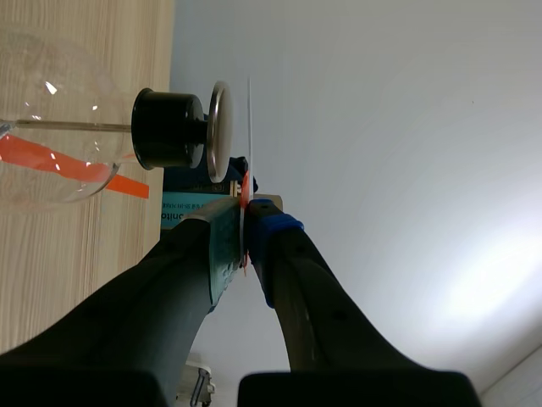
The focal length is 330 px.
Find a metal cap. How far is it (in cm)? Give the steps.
Location: (218, 127)
Endpoints: (216, 182), (222, 82)
Span in pixels = sqrt((222 - 216)**2 + (182 - 82)**2) = 100 px
True span ~ 4.6 cm
Depth = focal length * true span / span in pixels = 330 * 4.6 / 100 = 15.2 cm
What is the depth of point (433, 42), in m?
0.887
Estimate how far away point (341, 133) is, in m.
1.041
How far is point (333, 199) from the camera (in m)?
1.198
